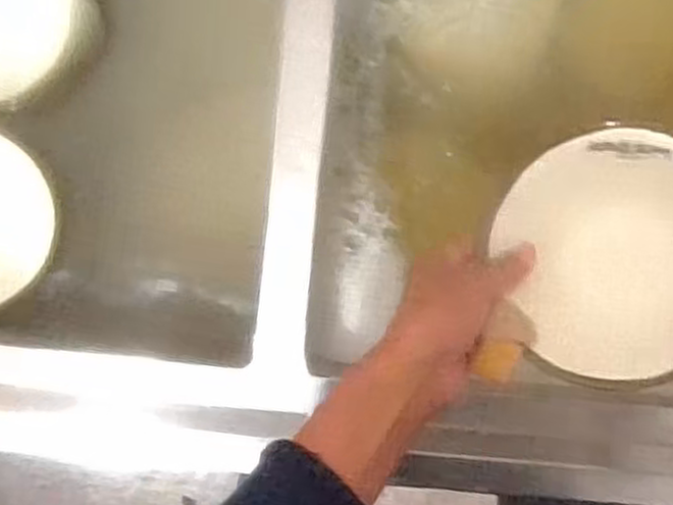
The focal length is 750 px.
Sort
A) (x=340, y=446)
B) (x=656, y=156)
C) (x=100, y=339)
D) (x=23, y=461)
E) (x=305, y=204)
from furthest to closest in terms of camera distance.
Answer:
(x=23, y=461)
(x=100, y=339)
(x=305, y=204)
(x=656, y=156)
(x=340, y=446)

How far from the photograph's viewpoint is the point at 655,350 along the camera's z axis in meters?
0.51

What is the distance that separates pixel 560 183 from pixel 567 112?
0.544ft

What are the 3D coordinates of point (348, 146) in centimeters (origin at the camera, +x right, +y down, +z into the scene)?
(1.2, -9.4, 66.4)

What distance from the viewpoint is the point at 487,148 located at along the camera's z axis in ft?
2.19

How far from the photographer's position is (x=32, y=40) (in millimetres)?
832

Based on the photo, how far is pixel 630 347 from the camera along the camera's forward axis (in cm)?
52.1

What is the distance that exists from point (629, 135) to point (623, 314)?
0.13 meters

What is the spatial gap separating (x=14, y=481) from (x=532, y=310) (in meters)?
1.31

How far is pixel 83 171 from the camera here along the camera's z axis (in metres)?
0.79

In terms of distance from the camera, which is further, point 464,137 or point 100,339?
point 100,339

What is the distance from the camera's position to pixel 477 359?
0.49 m

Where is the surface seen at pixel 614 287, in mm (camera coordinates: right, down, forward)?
(201, 25, 526)

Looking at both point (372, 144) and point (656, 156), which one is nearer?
point (656, 156)

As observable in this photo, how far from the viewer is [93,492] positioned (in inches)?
59.21

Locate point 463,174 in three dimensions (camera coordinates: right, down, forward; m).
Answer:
(0.116, -0.070, 0.669)

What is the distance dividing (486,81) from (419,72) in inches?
2.41

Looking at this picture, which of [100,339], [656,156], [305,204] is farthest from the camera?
[100,339]

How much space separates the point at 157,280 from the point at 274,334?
0.616 ft

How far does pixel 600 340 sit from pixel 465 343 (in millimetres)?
118

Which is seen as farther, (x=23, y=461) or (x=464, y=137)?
(x=23, y=461)

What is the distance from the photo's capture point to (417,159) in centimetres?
66.6

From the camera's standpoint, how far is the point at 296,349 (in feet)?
2.06
